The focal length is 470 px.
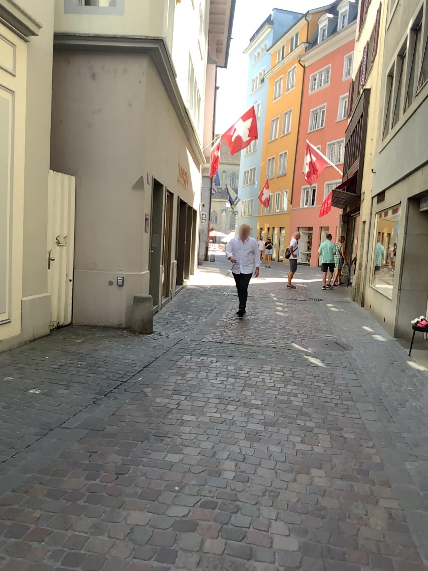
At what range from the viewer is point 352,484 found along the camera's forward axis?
9.33 ft

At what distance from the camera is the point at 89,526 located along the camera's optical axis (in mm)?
2258

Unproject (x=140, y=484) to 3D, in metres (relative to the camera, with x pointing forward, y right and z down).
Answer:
(2.66, -0.42, 1.12)

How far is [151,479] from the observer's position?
272cm

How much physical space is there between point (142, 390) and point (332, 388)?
1.88 meters

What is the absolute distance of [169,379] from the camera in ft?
15.3

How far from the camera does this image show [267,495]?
8.63 ft

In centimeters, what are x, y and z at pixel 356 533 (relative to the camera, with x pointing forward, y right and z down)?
(235, 70, 123)

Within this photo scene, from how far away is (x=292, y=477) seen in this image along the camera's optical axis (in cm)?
286

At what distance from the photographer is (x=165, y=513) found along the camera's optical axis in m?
2.39

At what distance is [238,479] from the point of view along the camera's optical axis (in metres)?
2.78

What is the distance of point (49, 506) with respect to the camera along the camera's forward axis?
241 centimetres

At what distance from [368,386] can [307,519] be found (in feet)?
8.86

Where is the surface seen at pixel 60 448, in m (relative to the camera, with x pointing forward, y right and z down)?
(3.08, -1.00, 1.07)
